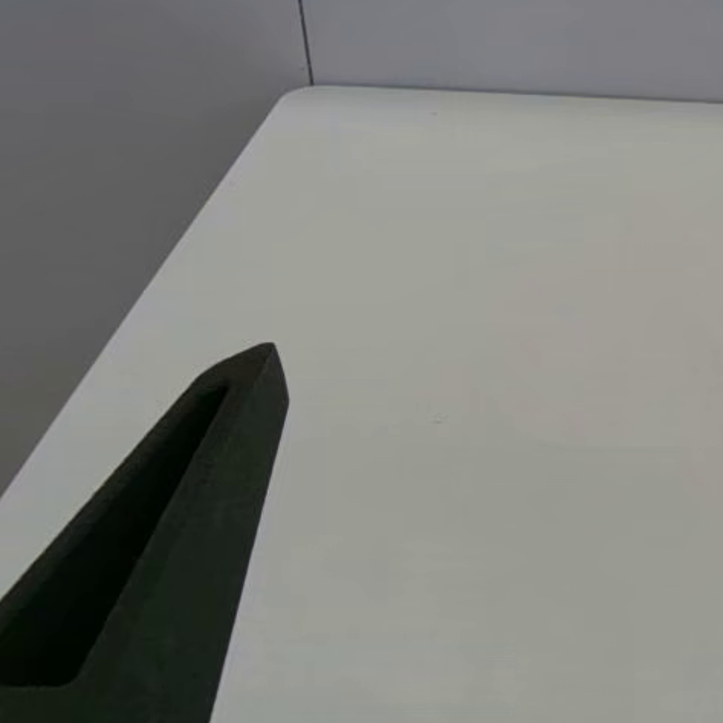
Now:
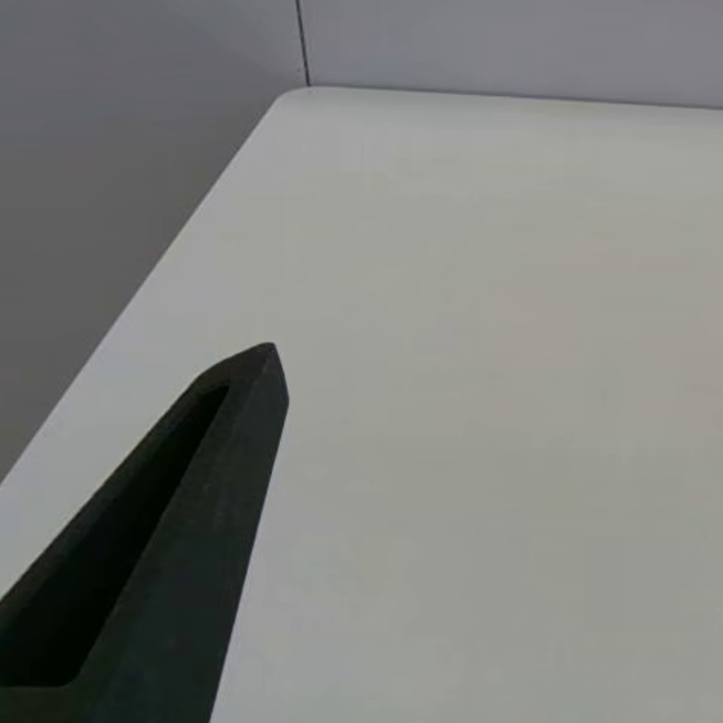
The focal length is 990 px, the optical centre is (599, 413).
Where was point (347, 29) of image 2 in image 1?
[350, 28]
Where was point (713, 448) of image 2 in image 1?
[719, 444]
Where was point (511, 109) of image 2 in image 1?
[514, 106]
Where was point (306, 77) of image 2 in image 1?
[309, 75]
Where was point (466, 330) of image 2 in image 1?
[470, 328]
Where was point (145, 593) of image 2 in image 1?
on the gripper
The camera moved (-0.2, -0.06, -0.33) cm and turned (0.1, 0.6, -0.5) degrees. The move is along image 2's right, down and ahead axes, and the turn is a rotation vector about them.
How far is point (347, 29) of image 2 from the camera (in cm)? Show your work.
Match in image 1: (350, 28)
Lens distortion: small
With the camera's turn undone = (350, 28) rotated by (-0.1, -0.6, 0.5) degrees = (342, 27)
Shift in x = 342 - 347 = -5 px, too small to triangulate
Estimated depth ~ 66.3 cm
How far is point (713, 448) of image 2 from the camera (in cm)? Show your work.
Match in image 1: (719, 444)
Lens distortion: small
With the camera's turn undone = (719, 444) rotated by (-0.1, -0.6, 0.5) degrees = (708, 447)
Shift in x = 708 - 713 = -5 px, too small to triangulate
Estimated depth ~ 42.6 cm
